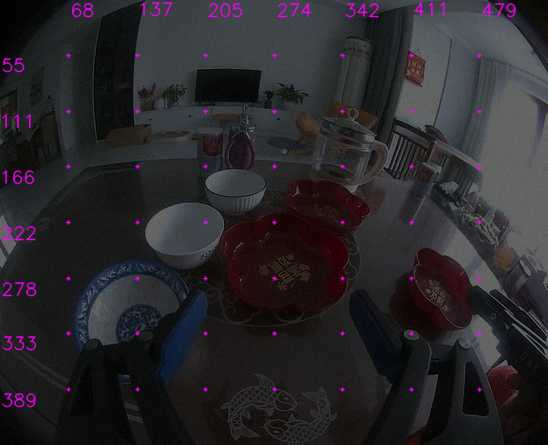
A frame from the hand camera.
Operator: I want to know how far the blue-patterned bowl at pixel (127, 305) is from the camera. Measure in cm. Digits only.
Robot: 20.7
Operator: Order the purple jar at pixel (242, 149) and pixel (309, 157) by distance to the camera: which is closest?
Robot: purple jar at pixel (242, 149)
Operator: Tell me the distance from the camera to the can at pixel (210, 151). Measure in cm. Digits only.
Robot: 44.4
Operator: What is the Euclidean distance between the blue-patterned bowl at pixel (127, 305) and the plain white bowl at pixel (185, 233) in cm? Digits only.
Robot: 14.1
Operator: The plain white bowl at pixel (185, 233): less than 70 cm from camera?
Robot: Yes
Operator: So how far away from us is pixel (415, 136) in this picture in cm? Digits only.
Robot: 176.8
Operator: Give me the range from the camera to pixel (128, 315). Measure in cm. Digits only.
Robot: 19.9
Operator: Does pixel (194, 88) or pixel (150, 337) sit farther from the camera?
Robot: pixel (194, 88)
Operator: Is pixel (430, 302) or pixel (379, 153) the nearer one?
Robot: pixel (430, 302)
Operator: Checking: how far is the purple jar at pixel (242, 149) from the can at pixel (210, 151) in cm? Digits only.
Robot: 7.7
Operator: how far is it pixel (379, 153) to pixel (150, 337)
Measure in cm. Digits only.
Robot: 62.0
